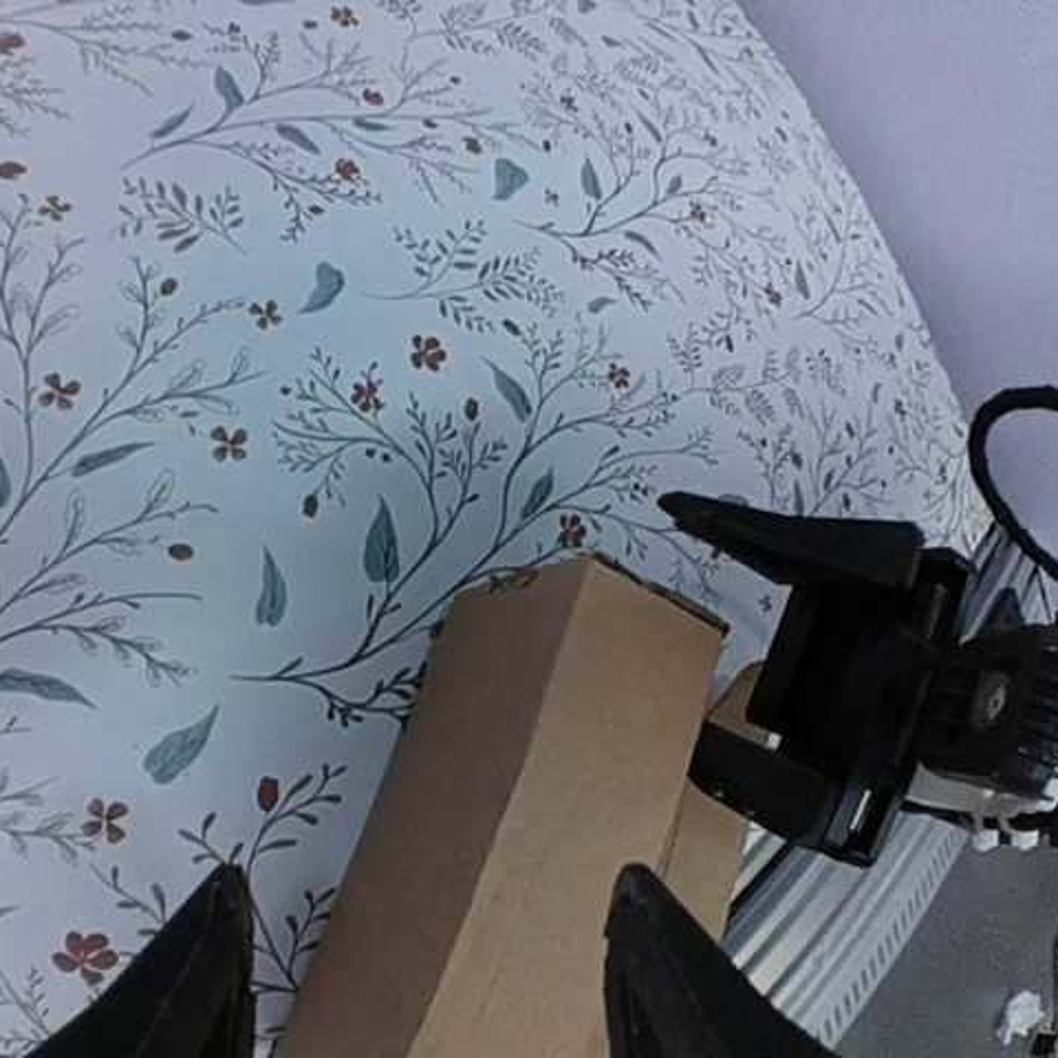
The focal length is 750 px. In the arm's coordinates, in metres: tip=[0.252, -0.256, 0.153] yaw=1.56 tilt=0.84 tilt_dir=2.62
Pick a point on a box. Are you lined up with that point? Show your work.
Box: pixel (545, 794)
Going straight down, the gripper lands at: (202, 795)
Gap right in the image ≈ 0.062 m
Gap up in the image ≈ 0.008 m
Image right, in the arm's axes = (cos(yaw), sin(yaw)) = (cos(1.56), sin(1.56)) = (0.011, 1.000)
Image up, in the arm's axes = (-sin(yaw), cos(yaw)) = (-1.000, 0.011)
Move = gap right × image right + gap up × image up = 0.062 × (0.011, 1.000) + 0.008 × (-1.000, 0.011) = (-0.007, 0.062) m
Target = tip + move = (0.252, -0.256) + (-0.007, 0.062) = (0.245, -0.194) m
Length of the move = √((-0.007)² + 0.062²) = 0.062 m
Lined up (within 0.02 m)? 0.062 ≥ 0.02, so no
